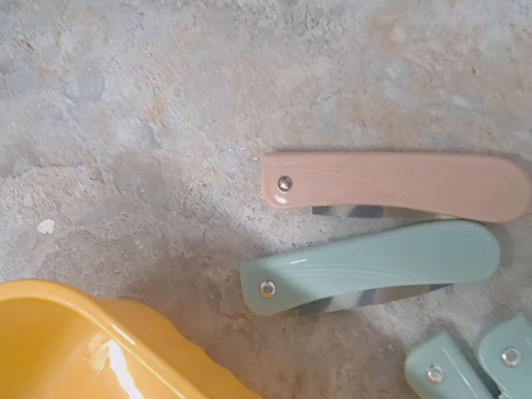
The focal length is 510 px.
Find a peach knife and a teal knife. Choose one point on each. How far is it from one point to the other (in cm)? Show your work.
Peach knife: pixel (397, 186), depth ≈ 19.6 cm
Teal knife: pixel (366, 270), depth ≈ 19.7 cm
Gap across the image ≈ 3.2 cm
Depth gap = 19.7 - 19.6 = 0.1 cm
Total distance = sqrt(gap across the image^2 + depth gap^2) = sqrt(3.2^2 + 0.1^2) = 3.2 cm
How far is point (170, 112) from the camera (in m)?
0.23
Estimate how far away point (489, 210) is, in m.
0.19
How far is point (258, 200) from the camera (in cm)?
22.0
